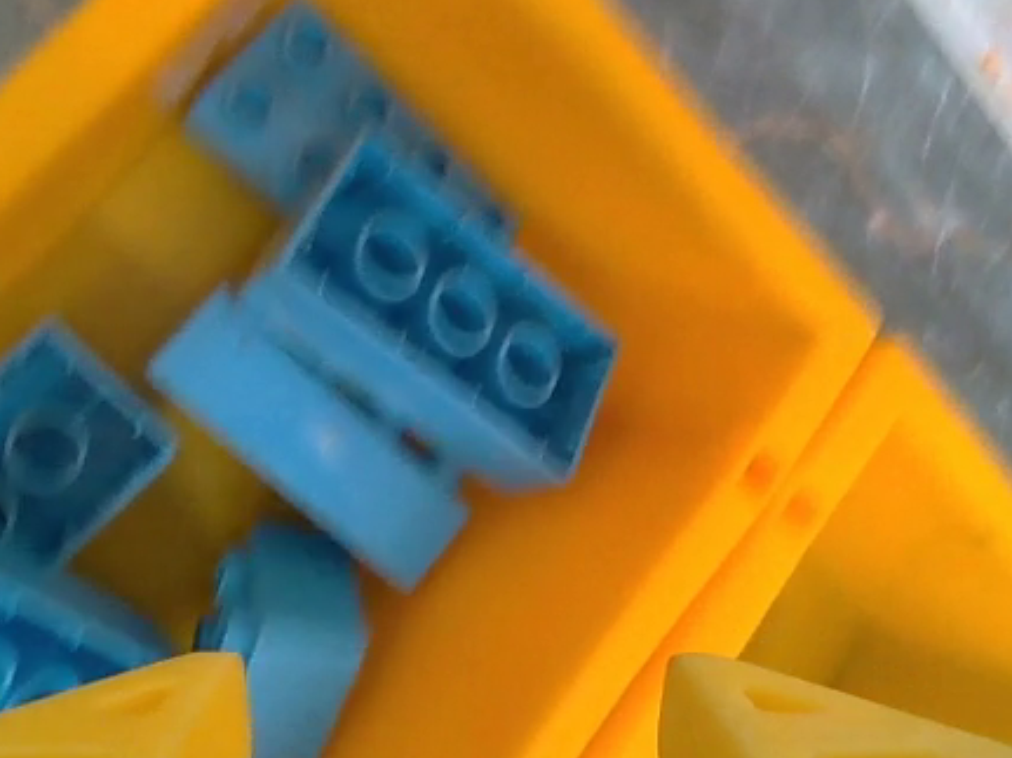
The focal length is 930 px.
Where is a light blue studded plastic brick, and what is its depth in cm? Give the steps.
Location: (299, 432)
Endpoints: (178, 332), (445, 548)
Size in the image = sqrt((445 - 178)^2 + (548 - 332)^2) = 343 px
Actual size: about 6.2 cm
Distance = focal length * actual size / size in the image = 930 * 6.2 / 343 = 16.8 cm
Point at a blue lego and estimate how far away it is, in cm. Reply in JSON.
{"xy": [48, 444], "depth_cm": 15.7}
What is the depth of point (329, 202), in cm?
15.7
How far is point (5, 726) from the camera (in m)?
0.07
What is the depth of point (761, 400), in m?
0.15
